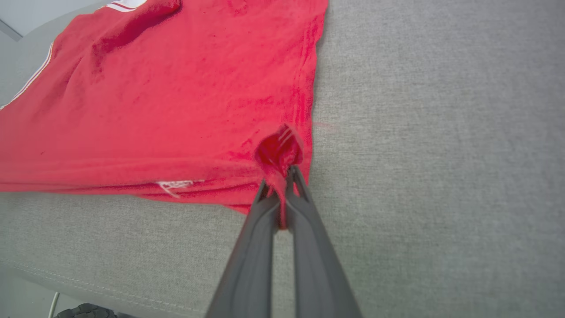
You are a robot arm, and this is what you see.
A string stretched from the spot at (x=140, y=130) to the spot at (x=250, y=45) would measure 5.0 inches.
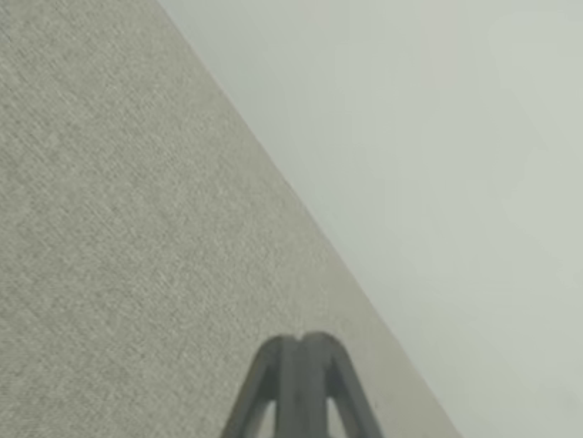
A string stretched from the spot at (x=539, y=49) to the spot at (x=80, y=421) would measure 19.3 inches.
